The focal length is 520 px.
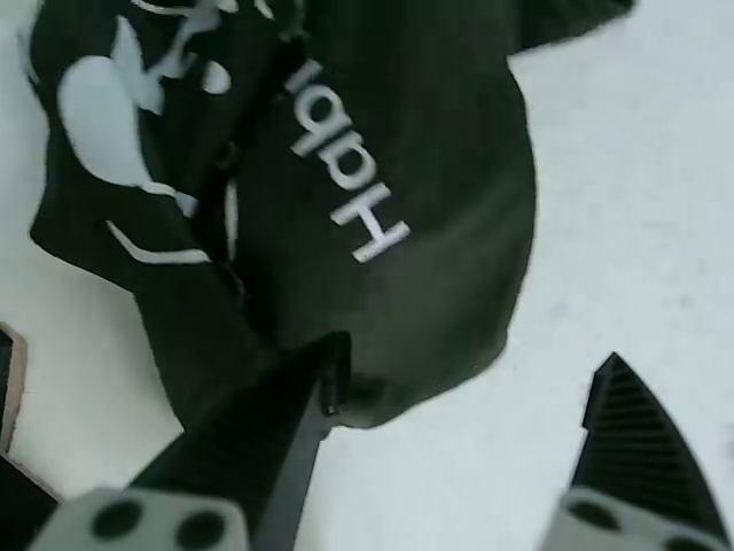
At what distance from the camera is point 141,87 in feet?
0.642

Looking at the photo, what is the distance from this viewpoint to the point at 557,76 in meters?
0.204

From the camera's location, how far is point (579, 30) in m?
0.200

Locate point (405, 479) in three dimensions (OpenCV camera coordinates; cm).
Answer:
(1.3, 9.6, 24.5)

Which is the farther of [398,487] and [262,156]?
[398,487]

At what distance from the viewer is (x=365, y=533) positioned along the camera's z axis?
0.825 feet

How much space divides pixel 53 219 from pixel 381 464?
0.174 metres

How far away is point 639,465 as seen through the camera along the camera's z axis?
84mm

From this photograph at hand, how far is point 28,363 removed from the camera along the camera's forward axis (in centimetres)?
22.7

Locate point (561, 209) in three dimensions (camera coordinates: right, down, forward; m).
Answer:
(0.077, -0.028, 0.217)

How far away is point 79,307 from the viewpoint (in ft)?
0.727

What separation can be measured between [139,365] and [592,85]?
0.223 metres

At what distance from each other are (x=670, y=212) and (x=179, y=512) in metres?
0.218

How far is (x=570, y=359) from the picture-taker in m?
0.233

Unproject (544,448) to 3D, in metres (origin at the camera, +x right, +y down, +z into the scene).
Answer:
(0.078, 0.081, 0.243)

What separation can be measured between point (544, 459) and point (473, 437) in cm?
3.6

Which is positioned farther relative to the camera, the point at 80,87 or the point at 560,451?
the point at 560,451

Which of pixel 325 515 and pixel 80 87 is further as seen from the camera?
pixel 325 515

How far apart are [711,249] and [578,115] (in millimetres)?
83

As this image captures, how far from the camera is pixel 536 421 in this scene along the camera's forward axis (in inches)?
9.44

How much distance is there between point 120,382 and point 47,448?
0.049 m
